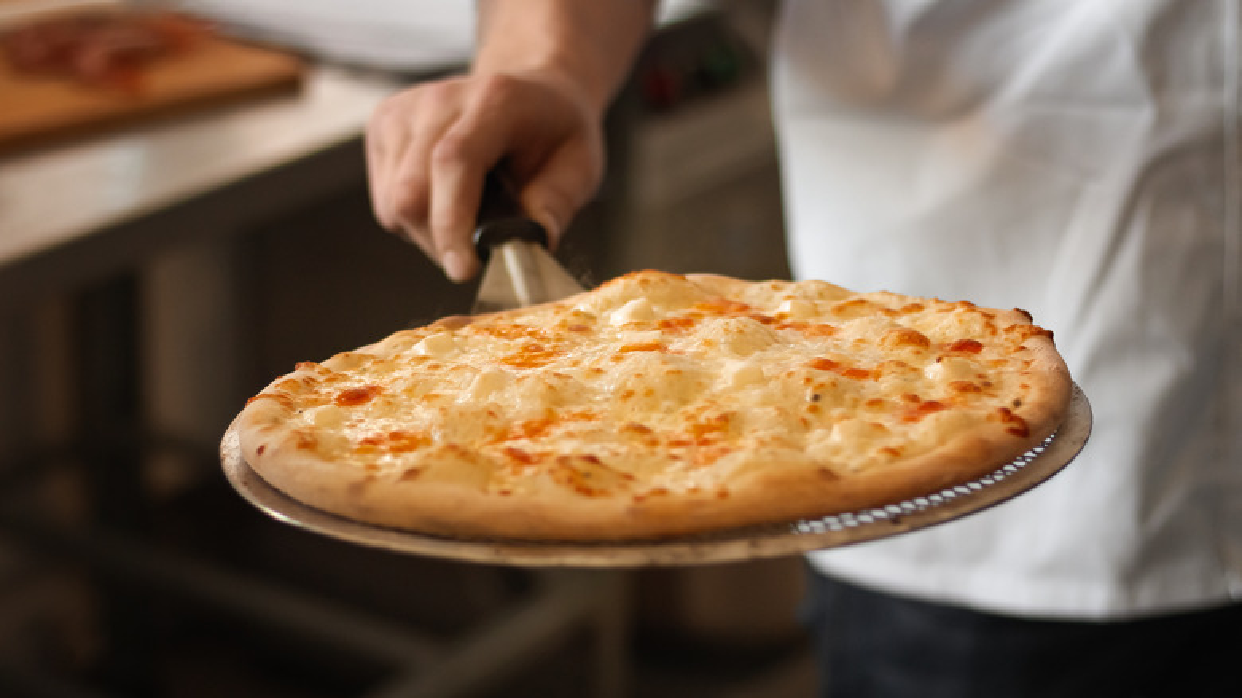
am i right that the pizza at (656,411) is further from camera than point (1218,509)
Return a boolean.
false

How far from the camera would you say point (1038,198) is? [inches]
It's about 44.7 inches away.

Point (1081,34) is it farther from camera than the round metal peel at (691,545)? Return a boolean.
true

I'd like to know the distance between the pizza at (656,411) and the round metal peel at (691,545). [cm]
They're about 8.1 centimeters apart.

